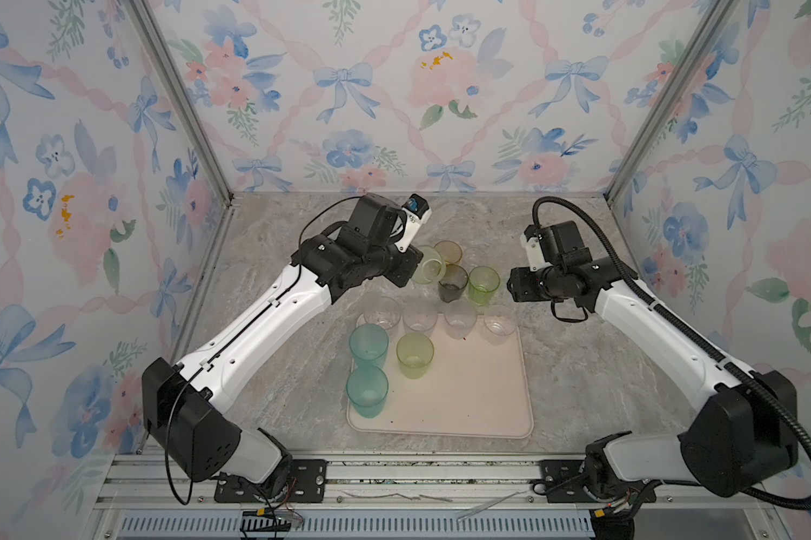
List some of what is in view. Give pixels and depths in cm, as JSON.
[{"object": "tall frosted clear cup", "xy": [420, 314], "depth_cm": 93.6}, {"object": "short frosted clear cup", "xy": [460, 316], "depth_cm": 94.9}, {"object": "bright green glass", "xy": [480, 284], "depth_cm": 102.9}, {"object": "small clear glass", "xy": [498, 322], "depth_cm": 94.7}]
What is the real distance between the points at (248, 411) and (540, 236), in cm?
67.8
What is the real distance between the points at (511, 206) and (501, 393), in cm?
57.7
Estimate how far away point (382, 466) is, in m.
0.784
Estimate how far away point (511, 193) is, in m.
1.289
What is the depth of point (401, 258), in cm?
67.3
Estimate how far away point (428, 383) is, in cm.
88.6
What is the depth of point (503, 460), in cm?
79.3
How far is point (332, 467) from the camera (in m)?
0.780
